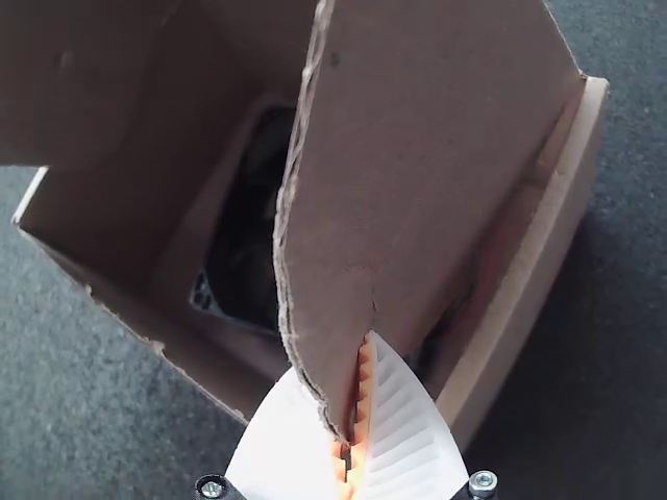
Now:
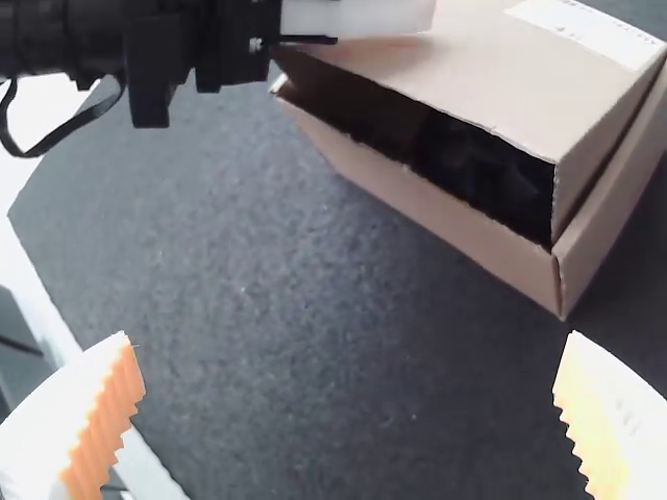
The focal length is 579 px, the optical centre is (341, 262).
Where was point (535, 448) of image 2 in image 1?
out of view
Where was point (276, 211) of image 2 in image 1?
[74, 334]
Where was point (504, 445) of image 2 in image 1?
out of view
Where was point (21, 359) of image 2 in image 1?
out of view
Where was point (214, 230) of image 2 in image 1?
[20, 350]
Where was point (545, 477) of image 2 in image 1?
out of view
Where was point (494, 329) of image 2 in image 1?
out of view
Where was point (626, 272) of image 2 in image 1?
[513, 434]
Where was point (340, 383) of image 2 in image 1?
out of view
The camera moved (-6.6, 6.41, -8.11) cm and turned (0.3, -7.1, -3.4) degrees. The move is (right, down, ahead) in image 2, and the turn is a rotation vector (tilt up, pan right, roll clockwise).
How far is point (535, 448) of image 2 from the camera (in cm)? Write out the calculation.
Match in image 1: out of view, so can't triangulate
Estimated depth ≈ 25.5 cm
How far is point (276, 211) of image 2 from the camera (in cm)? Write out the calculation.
Match in image 1: (74, 334)
Lens distortion: too large to triangulate
Estimated depth ≈ 36.5 cm
